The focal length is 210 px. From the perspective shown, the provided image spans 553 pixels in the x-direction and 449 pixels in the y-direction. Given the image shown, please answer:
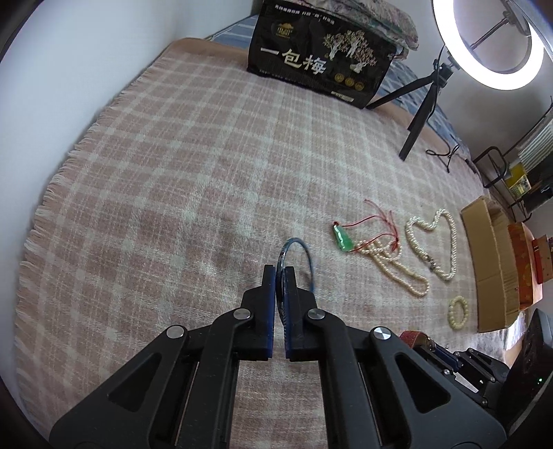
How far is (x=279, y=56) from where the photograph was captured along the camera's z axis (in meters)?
0.276

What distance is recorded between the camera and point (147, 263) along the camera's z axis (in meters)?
0.148

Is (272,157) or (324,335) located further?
(272,157)

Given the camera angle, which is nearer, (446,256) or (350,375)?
(350,375)

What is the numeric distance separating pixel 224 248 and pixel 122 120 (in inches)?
8.37

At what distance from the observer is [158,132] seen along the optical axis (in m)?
0.202

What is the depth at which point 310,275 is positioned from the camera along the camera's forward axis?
0.183 metres

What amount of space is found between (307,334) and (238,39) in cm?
66.3

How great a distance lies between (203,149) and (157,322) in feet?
0.566

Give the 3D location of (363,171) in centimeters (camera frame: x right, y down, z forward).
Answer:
(11.4, -6.1, 26.3)

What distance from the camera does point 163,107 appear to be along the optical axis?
22.1 centimetres

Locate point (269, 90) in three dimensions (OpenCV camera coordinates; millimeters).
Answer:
(-12, -199, 292)

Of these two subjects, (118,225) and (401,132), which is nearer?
(118,225)

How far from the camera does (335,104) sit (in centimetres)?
32.5

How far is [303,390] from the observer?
5.39 inches

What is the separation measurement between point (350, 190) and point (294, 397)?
0.741 feet

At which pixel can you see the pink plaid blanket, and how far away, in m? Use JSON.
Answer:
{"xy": [173, 193], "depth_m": 0.178}

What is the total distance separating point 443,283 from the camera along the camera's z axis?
224 mm

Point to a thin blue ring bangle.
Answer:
[307,258]
